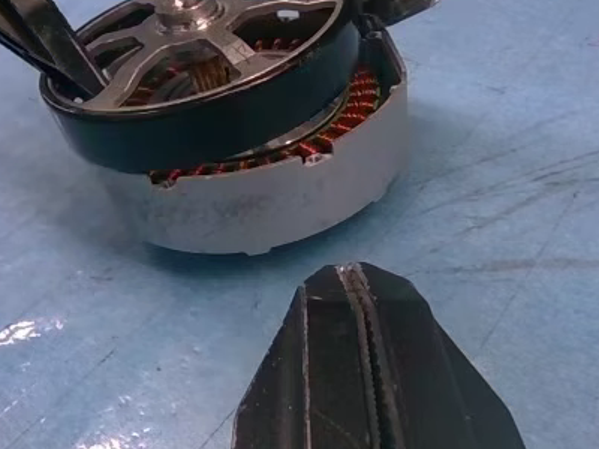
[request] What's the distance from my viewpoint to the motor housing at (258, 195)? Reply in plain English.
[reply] Close to 14.0 centimeters.
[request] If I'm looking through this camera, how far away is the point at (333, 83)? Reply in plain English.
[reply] Maybe 14.4 centimeters.
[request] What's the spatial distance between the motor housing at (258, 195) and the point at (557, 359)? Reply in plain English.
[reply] ~7.4 centimeters
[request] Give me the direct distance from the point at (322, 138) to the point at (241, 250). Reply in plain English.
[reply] Roughly 3.5 centimeters.
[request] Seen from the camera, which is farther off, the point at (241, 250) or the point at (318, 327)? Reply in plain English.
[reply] Probably the point at (241, 250).
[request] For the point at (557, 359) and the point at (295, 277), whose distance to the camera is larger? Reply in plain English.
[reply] The point at (295, 277) is more distant.
